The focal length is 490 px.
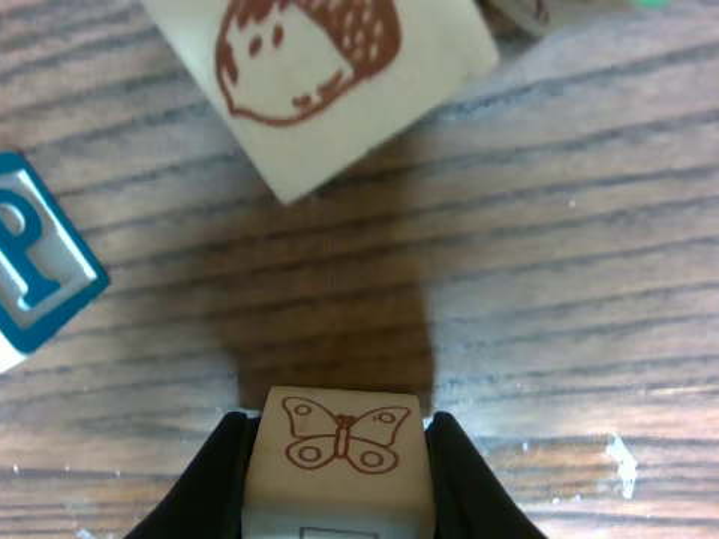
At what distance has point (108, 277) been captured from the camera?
9.1 cm

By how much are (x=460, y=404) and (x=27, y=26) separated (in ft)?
0.349

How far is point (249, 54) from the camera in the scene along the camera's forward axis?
2.03 inches

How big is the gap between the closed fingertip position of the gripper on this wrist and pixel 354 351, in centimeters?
1.9

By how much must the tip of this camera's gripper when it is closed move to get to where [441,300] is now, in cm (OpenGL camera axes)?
(2.3, 2.8, -0.1)

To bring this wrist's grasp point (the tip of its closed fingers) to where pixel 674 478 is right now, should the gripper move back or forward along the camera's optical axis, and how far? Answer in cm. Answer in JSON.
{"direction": "forward", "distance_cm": 1.8}

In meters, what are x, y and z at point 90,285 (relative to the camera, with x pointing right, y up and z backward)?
(-0.049, -0.003, -0.085)

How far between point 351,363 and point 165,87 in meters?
0.062

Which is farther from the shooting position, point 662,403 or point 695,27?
point 662,403

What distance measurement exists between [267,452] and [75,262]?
0.158 feet

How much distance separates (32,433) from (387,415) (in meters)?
0.081

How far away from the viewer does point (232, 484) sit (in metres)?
0.071

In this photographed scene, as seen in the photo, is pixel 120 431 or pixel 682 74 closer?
pixel 682 74

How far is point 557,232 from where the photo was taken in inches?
3.62

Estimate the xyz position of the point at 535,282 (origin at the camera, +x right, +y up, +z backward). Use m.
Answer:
(0.033, -0.002, -0.095)

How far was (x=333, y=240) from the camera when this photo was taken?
91 millimetres

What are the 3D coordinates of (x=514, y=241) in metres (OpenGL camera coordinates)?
(0.028, 0.005, -0.092)

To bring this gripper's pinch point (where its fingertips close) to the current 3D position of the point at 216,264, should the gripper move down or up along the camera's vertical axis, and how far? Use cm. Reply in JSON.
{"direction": "up", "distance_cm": 3.5}

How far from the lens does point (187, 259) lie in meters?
0.091

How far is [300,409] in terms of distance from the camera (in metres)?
0.091

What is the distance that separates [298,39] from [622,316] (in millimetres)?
82

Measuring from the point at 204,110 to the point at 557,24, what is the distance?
0.057 meters

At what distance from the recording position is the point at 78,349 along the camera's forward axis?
97mm

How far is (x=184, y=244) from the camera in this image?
9.0 cm
